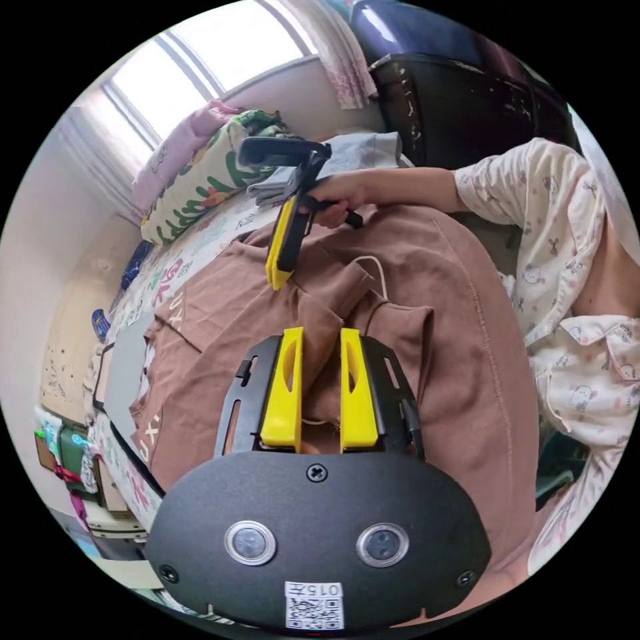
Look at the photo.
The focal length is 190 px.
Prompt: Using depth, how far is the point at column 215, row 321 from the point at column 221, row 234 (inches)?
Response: 18.7

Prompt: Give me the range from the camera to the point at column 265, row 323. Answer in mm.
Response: 305

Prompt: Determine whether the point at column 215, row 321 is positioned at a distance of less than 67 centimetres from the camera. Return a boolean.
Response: True

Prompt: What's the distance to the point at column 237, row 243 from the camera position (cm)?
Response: 45.9

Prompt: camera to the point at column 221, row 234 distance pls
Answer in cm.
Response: 63.4

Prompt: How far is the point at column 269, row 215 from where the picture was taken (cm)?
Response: 54.7

